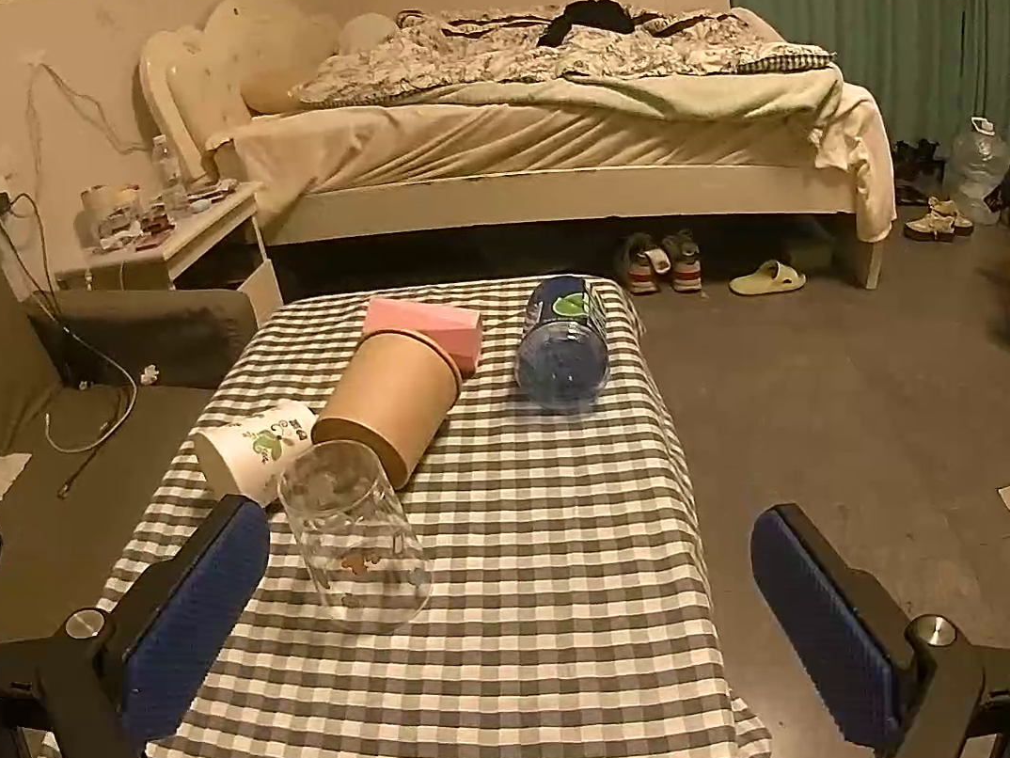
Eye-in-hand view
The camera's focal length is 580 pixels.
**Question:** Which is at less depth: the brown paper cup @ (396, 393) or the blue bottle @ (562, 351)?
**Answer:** the brown paper cup

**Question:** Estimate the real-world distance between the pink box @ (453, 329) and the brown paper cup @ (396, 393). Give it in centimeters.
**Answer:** approx. 11.8 centimeters

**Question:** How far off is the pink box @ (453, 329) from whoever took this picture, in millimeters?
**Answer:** approx. 482 millimeters

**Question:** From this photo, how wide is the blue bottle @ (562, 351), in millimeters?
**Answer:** approx. 65 millimeters

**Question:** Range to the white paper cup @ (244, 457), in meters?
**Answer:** approx. 0.343 meters

